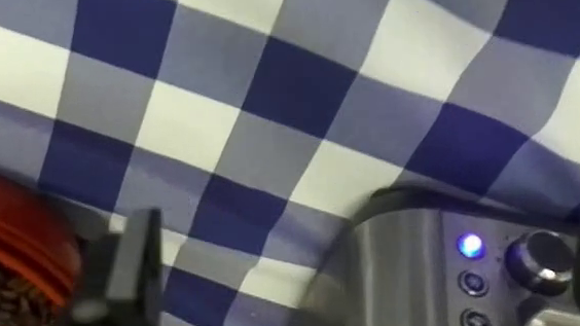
Okay, the point at column 319, row 323 versus the point at column 557, row 304: which one's closer to the camera?
Options: the point at column 557, row 304 | the point at column 319, row 323
the point at column 557, row 304
If I drew a straight line from the point at column 440, row 125 to the point at column 312, row 43, how long would it be?
Options: 11.3 cm | 18.5 cm | 7.0 cm
7.0 cm
From this vantage point, how far off is the point at column 440, row 125?
Options: 33.8 cm | 16.7 cm
33.8 cm
Checking: how far is the point at column 495, row 184 from my camera right now?
Options: 54.8 cm | 35.7 cm | 23.3 cm
35.7 cm
